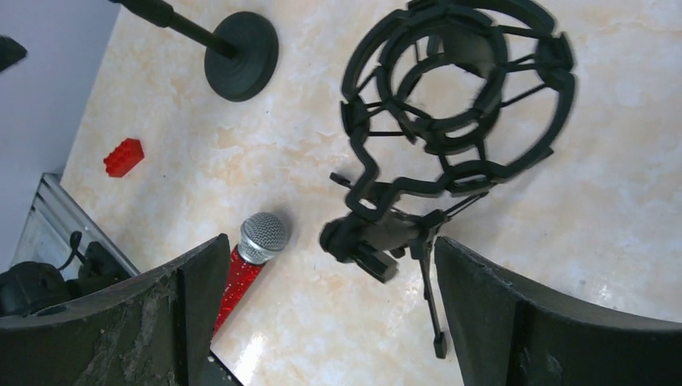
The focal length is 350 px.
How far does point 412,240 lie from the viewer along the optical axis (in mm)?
256

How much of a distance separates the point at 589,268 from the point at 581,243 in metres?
0.02

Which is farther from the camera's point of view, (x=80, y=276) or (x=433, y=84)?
(x=80, y=276)

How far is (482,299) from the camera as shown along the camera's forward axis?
0.331ft

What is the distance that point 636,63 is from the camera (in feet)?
0.85

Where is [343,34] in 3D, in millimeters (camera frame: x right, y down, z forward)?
(3, -174, 374)

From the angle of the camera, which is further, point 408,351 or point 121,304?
point 408,351

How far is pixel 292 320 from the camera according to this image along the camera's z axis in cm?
38.6

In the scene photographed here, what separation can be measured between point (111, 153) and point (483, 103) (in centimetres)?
55.3

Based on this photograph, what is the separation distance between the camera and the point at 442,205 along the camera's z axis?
319 millimetres

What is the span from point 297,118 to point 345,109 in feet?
0.80

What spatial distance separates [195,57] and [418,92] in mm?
324

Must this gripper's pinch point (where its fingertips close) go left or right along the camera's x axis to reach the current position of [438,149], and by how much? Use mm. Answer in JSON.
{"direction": "right", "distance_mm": 46}

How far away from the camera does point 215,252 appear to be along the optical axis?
5.16 inches

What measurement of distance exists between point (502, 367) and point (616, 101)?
271 mm

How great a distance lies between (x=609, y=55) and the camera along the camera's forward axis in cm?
26.8

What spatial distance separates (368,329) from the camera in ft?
1.14

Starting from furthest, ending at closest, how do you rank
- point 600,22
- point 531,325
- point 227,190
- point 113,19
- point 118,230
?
point 113,19
point 118,230
point 227,190
point 600,22
point 531,325

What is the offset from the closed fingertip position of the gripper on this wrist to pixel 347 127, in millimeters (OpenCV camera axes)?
(7, -52, 13)

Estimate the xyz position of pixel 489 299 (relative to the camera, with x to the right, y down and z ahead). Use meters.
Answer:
(0.041, 0.029, 0.096)

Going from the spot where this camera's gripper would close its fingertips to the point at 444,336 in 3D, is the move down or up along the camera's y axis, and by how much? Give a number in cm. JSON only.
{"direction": "down", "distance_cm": 10.7}

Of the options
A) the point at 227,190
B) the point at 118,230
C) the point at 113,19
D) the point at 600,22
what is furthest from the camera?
the point at 113,19

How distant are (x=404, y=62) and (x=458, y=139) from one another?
219 millimetres

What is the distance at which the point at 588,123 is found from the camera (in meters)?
0.27

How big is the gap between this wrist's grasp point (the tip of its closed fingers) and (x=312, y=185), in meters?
0.24

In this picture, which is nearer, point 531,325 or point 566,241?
point 531,325

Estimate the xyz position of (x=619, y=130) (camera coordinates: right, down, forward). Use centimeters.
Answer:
(21.3, -5.0, 26.3)
